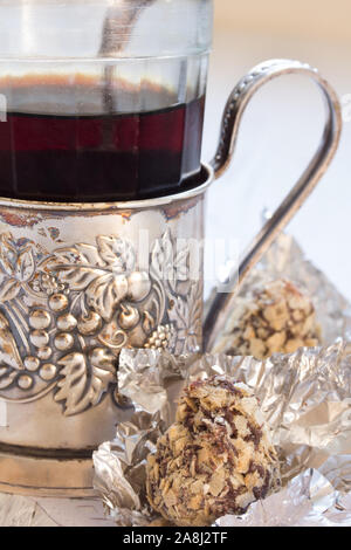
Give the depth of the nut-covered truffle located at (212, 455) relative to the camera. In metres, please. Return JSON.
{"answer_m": 0.257}
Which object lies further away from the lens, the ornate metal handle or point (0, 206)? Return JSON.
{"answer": "ornate metal handle"}
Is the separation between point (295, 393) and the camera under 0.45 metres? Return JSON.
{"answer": true}
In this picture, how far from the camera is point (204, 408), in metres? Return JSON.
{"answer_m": 0.261}
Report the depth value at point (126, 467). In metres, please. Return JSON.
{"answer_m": 0.272}
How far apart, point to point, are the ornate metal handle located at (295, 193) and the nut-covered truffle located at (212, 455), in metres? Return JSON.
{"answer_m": 0.087}
